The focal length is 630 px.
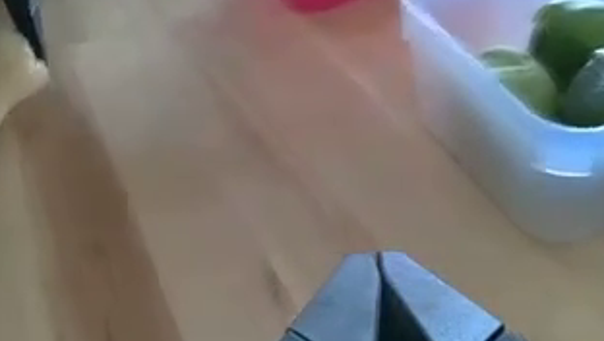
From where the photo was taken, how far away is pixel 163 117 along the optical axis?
347 millimetres

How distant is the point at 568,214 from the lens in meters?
0.234

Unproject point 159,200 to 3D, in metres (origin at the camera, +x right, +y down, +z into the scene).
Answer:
(-0.067, 0.014, 0.298)

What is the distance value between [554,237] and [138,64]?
0.862 ft

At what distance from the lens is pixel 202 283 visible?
0.848ft

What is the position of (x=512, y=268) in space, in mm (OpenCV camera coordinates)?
(83, 38, 245)

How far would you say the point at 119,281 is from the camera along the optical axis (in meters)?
0.265

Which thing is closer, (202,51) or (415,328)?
(415,328)

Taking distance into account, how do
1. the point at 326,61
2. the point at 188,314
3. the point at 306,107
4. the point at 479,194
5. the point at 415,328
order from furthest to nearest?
the point at 326,61 > the point at 306,107 > the point at 479,194 > the point at 188,314 > the point at 415,328

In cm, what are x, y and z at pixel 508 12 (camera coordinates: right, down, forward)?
(10.3, -7.9, 31.1)

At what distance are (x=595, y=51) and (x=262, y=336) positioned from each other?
19.8cm

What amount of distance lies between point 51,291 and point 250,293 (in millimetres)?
85

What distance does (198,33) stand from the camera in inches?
16.15

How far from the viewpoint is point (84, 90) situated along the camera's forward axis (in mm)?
377

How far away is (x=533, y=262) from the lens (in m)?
0.245

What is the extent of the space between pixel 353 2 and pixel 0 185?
239 millimetres

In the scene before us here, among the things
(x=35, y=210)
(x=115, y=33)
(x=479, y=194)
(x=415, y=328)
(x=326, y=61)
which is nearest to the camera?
(x=415, y=328)

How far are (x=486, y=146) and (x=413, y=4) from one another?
0.256 feet

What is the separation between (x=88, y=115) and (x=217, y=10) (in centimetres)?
12.5

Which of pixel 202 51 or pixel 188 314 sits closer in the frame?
pixel 188 314

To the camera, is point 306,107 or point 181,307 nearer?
point 181,307

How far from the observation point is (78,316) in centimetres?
25.4

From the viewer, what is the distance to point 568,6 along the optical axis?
30.0 centimetres
